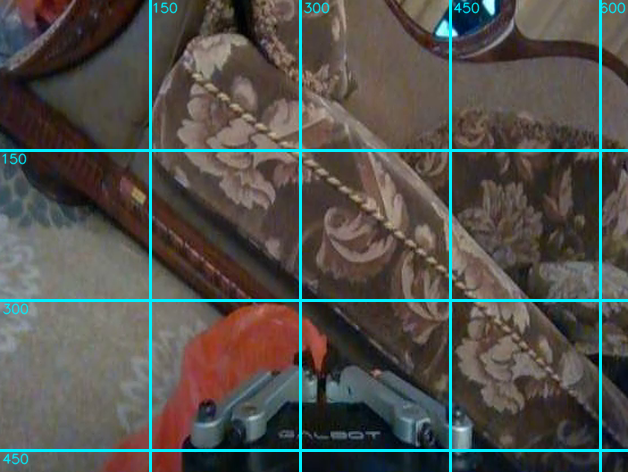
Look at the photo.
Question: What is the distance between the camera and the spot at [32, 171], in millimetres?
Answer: 778

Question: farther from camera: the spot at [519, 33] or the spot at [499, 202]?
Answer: spot at [519, 33]

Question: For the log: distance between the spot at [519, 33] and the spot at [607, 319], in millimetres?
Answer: 904

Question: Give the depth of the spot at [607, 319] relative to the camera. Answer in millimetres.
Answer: 1040

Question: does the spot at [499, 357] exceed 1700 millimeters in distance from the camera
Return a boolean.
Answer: False

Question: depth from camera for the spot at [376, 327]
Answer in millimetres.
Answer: 718

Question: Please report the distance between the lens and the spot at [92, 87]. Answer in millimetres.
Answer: 688

